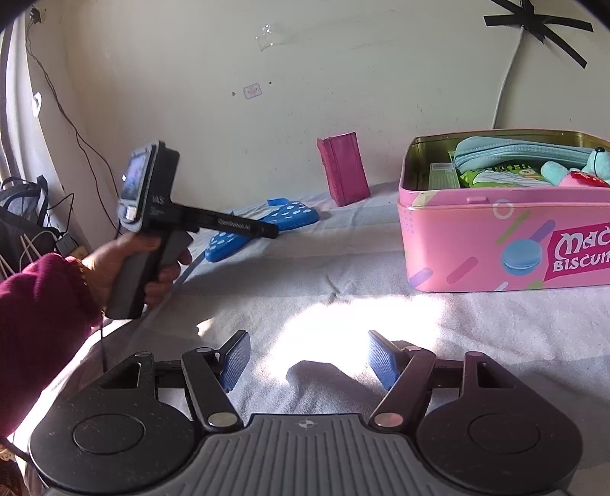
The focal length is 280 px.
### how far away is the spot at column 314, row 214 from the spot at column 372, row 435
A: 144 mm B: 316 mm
B: 316 mm

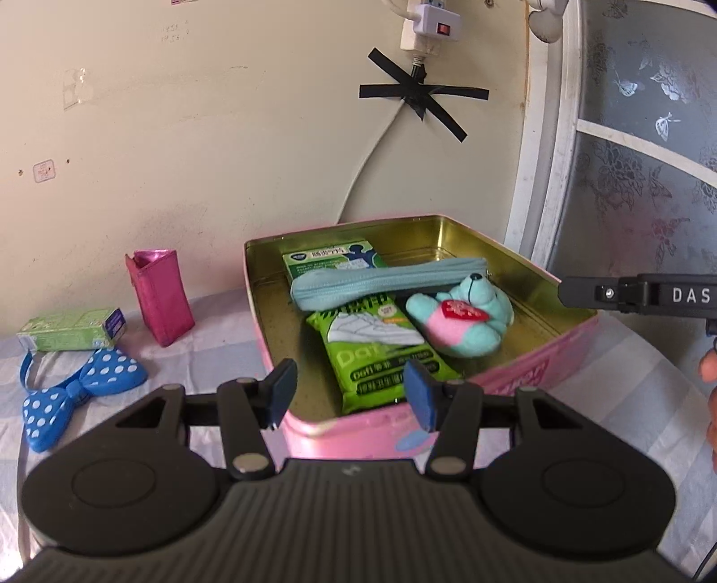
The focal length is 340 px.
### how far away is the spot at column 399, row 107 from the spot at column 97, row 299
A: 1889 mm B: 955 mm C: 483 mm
C: 483 mm

